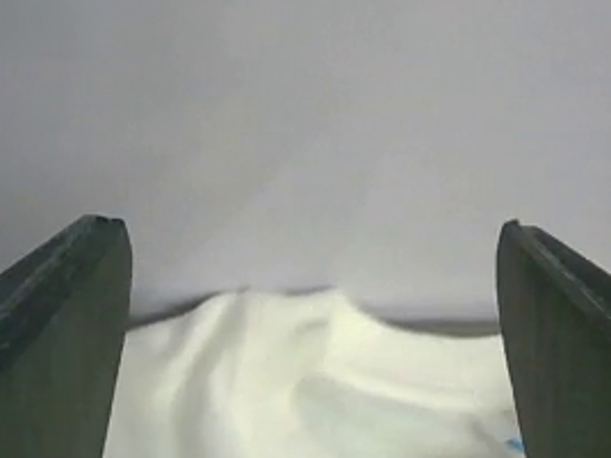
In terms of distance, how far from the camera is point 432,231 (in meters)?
0.255

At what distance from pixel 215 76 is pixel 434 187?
8.4 centimetres

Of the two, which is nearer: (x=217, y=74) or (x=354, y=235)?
(x=217, y=74)

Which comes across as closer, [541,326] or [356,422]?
[541,326]

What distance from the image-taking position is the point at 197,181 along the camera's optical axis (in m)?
0.200

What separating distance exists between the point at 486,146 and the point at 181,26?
9.3cm

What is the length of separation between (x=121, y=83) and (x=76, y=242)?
0.038 m

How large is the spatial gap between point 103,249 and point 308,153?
0.073 metres

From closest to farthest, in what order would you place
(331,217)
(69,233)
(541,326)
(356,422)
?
(541,326)
(69,233)
(331,217)
(356,422)

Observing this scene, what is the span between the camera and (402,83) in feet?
0.594

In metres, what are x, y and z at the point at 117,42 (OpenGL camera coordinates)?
(-0.032, 0.032, -0.151)

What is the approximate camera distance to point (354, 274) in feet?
0.891

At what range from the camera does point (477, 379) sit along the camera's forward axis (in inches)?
12.85

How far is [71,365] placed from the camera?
0.120 metres

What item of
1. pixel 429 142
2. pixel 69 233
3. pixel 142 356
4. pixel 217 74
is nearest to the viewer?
pixel 69 233

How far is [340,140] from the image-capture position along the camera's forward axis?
19.8cm

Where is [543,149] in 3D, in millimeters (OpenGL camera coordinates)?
(60, 20, -223)

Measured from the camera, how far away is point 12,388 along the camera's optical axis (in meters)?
0.098

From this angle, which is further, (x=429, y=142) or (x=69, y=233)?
(x=429, y=142)

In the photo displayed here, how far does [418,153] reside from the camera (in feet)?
0.694

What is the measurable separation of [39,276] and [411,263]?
6.63 inches

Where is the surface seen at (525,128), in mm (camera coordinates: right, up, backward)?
(52, 24, -211)
